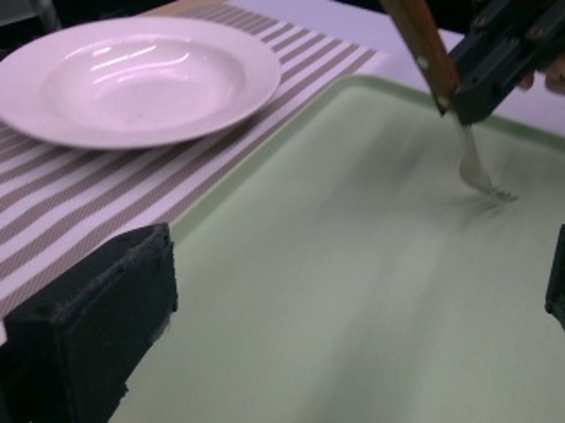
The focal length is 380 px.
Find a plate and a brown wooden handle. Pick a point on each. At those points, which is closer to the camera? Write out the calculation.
Plate: at (128, 83), depth ≈ 33.4 cm
Brown wooden handle: at (442, 78), depth ≈ 17.5 cm
Depths: 17.5 < 33.4
Closer: brown wooden handle
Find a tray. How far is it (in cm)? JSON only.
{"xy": [361, 316], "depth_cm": 20.2}
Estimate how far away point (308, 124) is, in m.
0.32
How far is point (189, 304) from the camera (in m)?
0.20
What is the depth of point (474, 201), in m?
0.27
